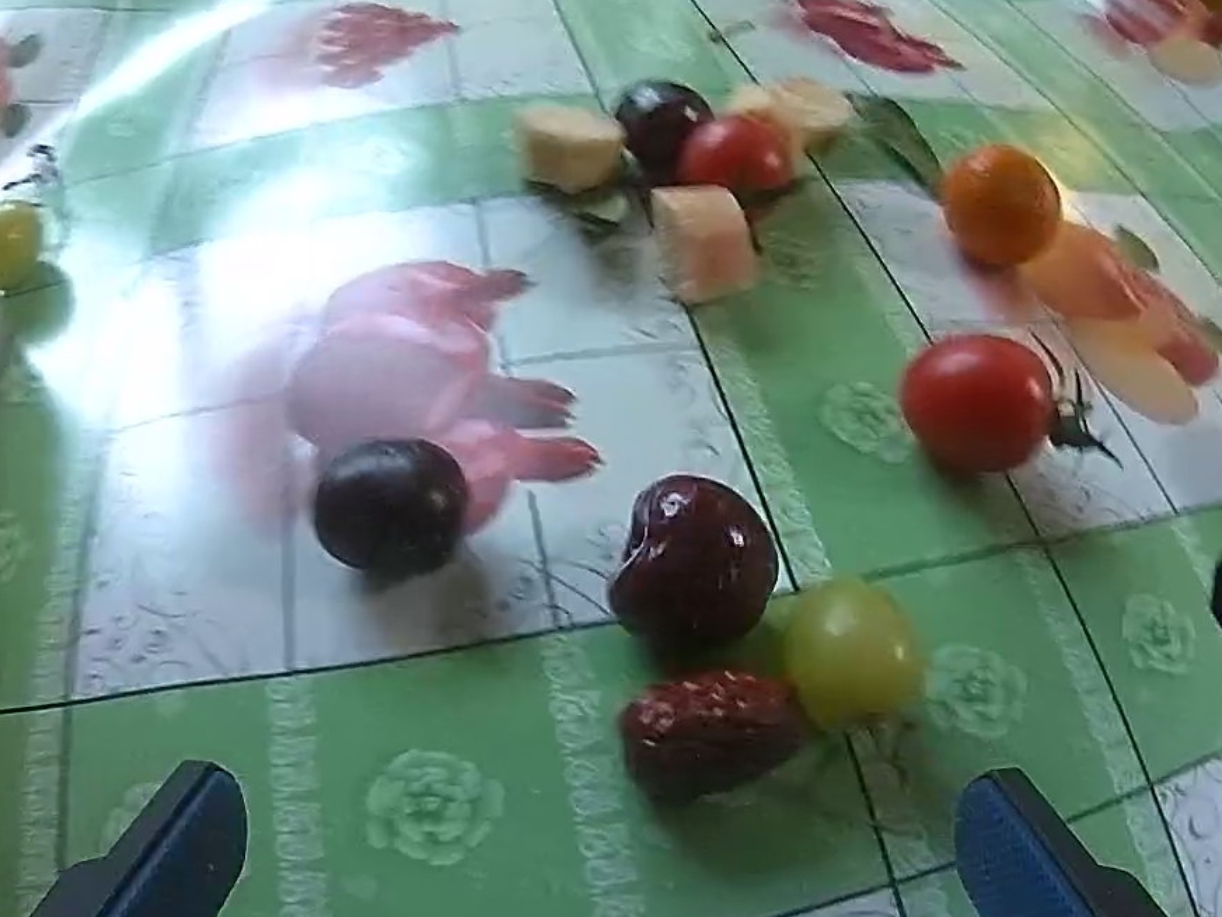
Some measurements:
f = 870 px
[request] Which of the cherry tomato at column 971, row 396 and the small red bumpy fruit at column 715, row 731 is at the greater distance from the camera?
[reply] The cherry tomato
